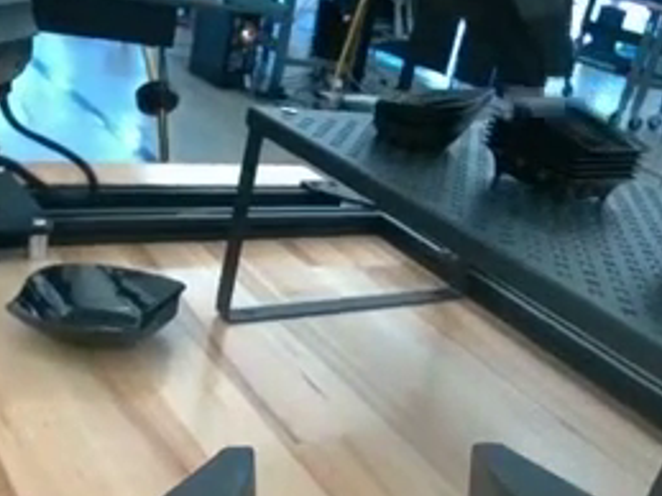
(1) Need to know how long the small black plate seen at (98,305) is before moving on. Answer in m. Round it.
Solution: 0.09
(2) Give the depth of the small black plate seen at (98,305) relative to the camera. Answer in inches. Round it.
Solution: 19
